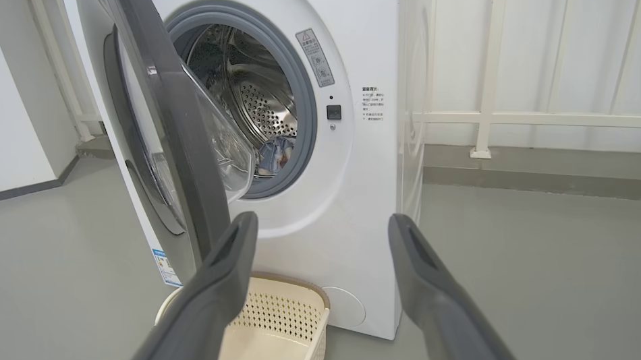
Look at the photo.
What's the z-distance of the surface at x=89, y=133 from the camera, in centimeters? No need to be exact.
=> Estimated at 166 centimeters.
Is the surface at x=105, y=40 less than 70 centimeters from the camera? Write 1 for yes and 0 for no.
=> 1
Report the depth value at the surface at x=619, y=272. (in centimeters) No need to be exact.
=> Close to 72 centimeters.
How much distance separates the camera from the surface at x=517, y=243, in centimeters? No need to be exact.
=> Its depth is about 84 centimeters.
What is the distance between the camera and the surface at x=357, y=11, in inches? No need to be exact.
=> Somewhere near 15 inches.
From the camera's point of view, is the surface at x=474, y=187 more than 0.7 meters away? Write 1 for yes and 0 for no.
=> 1
